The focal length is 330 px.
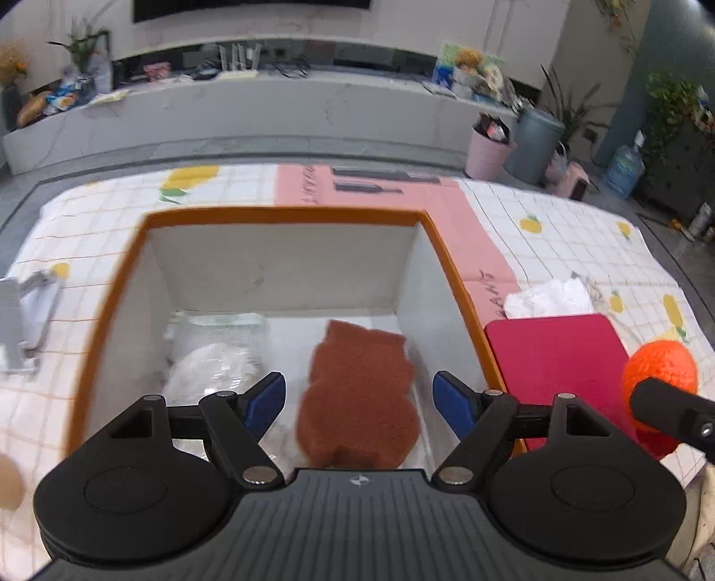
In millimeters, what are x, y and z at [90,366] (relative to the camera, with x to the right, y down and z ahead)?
(-138, 34, 129)

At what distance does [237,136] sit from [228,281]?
1.472 meters

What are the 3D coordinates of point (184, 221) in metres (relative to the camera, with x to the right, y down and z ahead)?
(-0.124, -0.056, 0.210)

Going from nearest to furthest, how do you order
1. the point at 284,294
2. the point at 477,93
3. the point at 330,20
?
the point at 284,294, the point at 330,20, the point at 477,93

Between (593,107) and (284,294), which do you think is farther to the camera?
(593,107)

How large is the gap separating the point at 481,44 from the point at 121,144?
78.62 inches

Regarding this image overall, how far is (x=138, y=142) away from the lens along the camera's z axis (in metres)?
1.287

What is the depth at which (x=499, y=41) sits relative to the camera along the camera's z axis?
1.335 metres

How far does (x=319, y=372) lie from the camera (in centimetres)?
22.7

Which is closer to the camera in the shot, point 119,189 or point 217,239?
point 217,239

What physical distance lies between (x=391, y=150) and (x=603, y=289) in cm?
134.0

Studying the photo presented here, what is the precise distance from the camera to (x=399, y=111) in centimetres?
143.3

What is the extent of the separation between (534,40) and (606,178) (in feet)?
4.248

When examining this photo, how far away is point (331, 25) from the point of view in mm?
1244

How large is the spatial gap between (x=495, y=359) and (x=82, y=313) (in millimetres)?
365

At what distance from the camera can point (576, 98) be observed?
5.241ft

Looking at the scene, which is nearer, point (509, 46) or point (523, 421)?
point (523, 421)

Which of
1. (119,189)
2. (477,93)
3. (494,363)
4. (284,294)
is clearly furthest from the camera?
(477,93)

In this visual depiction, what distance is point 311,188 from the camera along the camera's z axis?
43.1 cm

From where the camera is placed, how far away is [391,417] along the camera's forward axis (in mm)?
209

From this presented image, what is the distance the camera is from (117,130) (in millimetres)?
1198

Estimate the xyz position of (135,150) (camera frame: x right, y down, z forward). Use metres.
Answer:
(-1.118, -0.750, 1.277)

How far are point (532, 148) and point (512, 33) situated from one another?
0.739 metres
